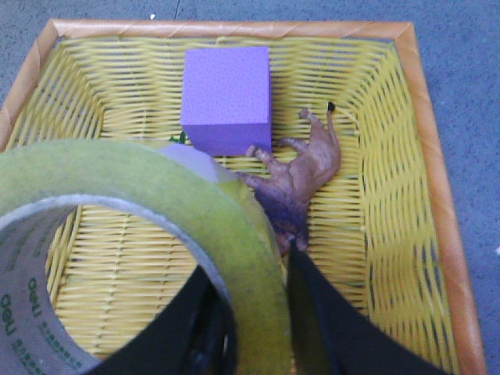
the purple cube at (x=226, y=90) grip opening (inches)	2
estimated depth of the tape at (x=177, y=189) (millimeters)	89
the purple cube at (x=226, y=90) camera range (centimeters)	26
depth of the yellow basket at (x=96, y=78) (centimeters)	32
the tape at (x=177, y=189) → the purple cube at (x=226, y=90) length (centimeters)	19
